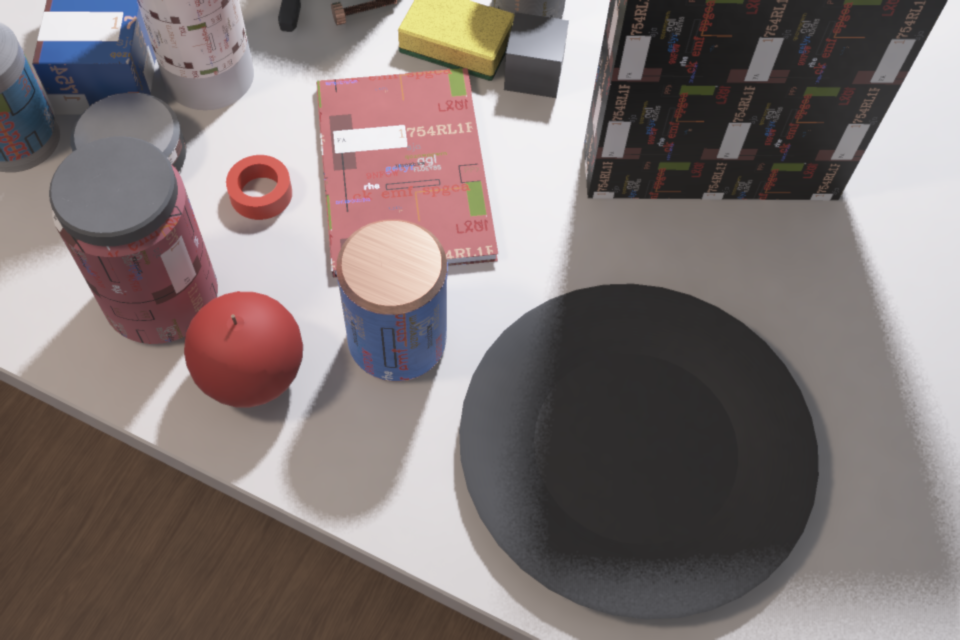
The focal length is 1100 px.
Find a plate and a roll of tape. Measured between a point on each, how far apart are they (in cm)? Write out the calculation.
Plate: pixel (639, 451), depth ≈ 78.6 cm
Roll of tape: pixel (255, 171), depth ≈ 88.6 cm
Offset across the image ≈ 36.3 cm
Depth offset = 88.6 − 78.6 = 10.0 cm
Distance = √(offset across the image² + depth offset²) = √(36.3² + 10.0²) = 37.7 cm
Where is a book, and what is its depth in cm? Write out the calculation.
Location: (406, 160)
Edge pixels: (324, 179), (482, 163)
Apparent size = √((482 − 324)² + (179 − 163)²) = 159 px
True size ≈ 12.8 cm
Depth = focal length × true size ÷ apparent size = 1100 × 12.8 ÷ 159 = 88.6 cm
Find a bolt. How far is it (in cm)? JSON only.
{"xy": [356, 9], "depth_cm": 97.1}
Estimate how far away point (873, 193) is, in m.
0.906
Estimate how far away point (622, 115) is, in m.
0.803
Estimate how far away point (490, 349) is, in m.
0.808
